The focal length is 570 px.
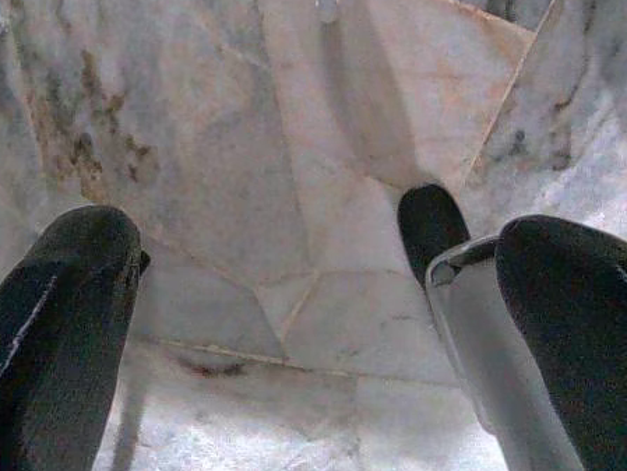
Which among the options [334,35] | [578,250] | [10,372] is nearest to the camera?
[10,372]

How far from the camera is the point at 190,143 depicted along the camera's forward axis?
651 millimetres

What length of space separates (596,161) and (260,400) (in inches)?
18.28

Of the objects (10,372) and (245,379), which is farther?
(245,379)

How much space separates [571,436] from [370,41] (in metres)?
0.582

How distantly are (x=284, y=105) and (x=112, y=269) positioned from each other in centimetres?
57.0

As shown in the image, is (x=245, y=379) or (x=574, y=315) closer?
(x=574, y=315)

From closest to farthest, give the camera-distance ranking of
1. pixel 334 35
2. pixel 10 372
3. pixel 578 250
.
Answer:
pixel 10 372, pixel 578 250, pixel 334 35

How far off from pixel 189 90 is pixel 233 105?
0.185 ft

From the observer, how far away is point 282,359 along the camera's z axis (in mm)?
677

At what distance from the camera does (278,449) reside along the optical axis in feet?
2.278

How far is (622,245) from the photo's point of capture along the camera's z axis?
0.273ft

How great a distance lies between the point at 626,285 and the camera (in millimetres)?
72

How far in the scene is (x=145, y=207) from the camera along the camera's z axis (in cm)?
66.9

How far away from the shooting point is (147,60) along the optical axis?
641mm

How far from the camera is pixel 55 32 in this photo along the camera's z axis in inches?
25.55

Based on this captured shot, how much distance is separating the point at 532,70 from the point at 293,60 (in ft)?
0.845

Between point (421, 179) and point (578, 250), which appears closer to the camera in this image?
point (578, 250)

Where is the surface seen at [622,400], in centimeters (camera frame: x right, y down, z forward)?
(3.9, 2.1, 7.4)

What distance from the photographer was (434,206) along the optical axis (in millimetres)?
615

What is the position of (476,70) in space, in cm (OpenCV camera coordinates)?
(17.6, -17.9, 60.9)

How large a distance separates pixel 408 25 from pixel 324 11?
3.67 inches

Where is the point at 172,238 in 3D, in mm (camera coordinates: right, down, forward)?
(-169, 3, 672)
